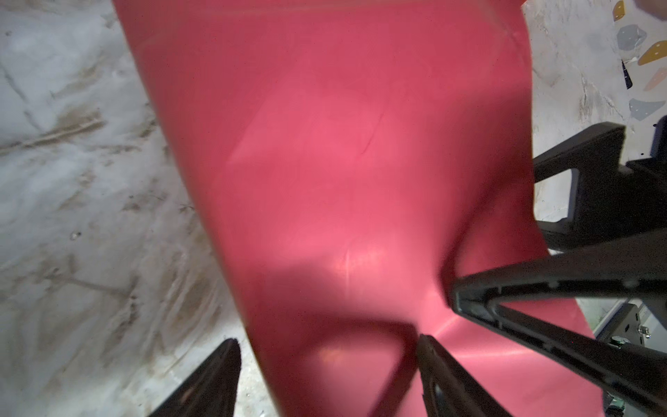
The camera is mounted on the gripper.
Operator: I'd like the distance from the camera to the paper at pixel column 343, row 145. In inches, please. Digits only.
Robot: 3.3
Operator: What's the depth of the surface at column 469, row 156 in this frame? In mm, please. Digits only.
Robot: 102
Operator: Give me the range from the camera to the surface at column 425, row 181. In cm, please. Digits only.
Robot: 9.6
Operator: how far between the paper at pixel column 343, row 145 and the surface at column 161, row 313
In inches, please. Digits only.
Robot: 4.9
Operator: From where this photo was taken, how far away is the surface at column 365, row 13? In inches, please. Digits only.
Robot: 3.3
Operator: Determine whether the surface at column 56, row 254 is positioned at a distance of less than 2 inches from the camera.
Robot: nope
